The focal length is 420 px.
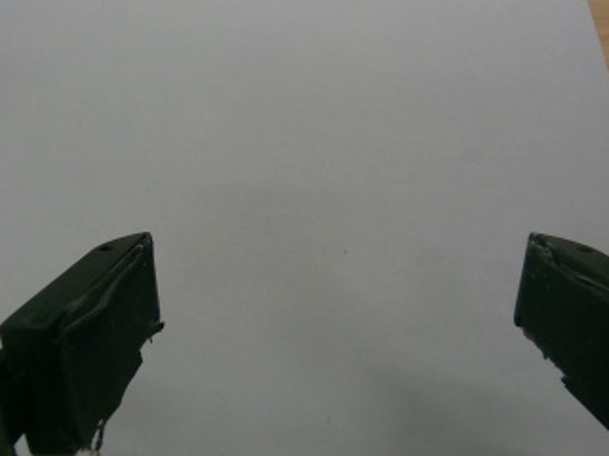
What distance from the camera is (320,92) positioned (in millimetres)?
225

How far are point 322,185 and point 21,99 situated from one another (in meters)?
0.176

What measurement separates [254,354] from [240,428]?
0.078ft

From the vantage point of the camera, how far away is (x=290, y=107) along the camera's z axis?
0.218m

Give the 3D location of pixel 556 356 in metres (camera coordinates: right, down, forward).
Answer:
(0.051, 0.026, 0.084)

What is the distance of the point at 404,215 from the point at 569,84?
13.5 cm

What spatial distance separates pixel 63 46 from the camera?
0.256 metres

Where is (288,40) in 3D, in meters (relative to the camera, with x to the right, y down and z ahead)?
(-0.010, -0.116, 0.255)

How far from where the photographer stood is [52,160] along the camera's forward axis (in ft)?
0.643

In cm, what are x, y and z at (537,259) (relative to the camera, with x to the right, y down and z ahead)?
(4.9, 0.7, 8.7)

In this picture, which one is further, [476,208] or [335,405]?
[476,208]

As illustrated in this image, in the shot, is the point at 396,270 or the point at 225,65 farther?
the point at 225,65

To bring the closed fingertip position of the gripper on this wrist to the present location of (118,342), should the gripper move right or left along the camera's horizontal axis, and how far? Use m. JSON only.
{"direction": "left", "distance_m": 0.041}

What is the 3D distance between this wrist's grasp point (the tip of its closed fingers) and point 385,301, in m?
0.052

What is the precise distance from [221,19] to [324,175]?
15.5cm

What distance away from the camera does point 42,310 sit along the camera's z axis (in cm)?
6.3

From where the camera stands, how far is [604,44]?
283mm

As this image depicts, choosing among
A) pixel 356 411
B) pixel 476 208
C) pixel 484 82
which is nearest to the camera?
pixel 356 411

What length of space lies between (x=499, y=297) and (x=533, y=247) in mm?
75

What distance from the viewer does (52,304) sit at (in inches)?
2.53

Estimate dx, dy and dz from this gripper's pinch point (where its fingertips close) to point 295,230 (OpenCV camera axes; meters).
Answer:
(-0.011, -0.005, 0.060)

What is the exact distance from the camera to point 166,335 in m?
0.147

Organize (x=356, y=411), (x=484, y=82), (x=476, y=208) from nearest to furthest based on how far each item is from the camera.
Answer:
1. (x=356, y=411)
2. (x=476, y=208)
3. (x=484, y=82)

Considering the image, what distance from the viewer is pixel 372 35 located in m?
0.256

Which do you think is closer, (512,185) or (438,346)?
(438,346)

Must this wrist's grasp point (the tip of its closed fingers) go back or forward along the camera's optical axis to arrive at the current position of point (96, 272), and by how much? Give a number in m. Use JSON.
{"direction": "back", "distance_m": 0.038}
